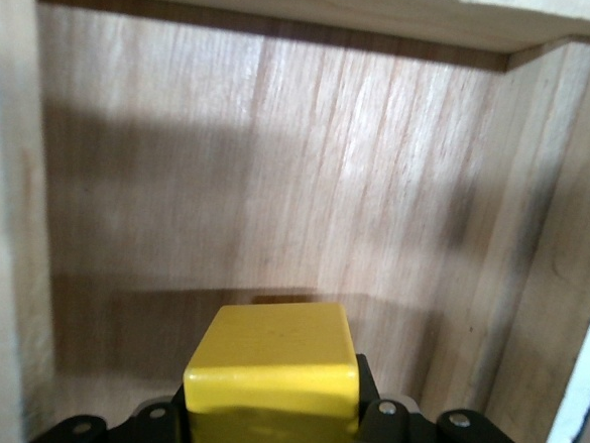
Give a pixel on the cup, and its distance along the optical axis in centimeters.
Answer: not visible
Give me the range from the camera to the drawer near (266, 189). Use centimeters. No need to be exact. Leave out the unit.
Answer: 16
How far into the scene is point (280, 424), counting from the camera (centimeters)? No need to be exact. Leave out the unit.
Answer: 11
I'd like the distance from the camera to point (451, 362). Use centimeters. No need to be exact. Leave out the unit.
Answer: 17
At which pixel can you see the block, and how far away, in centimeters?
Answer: (272, 383), 11 cm
